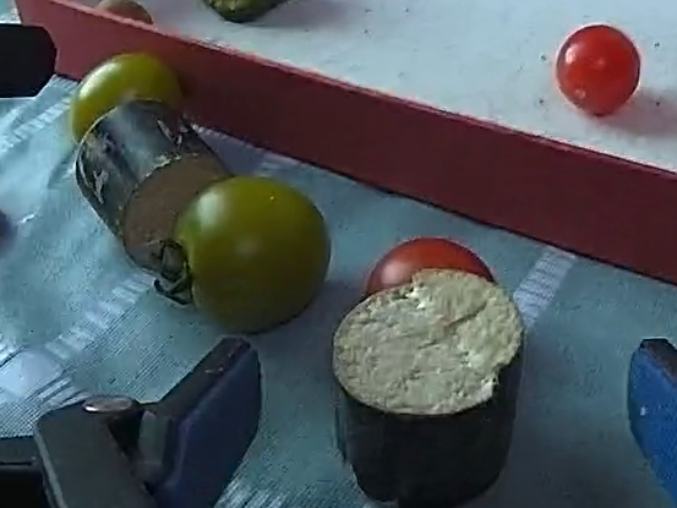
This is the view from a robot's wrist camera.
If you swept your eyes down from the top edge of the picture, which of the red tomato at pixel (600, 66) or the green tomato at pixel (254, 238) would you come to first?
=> The red tomato
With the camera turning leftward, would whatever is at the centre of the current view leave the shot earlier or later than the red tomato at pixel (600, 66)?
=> Later
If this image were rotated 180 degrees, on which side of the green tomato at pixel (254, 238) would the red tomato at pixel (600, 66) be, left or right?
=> Left
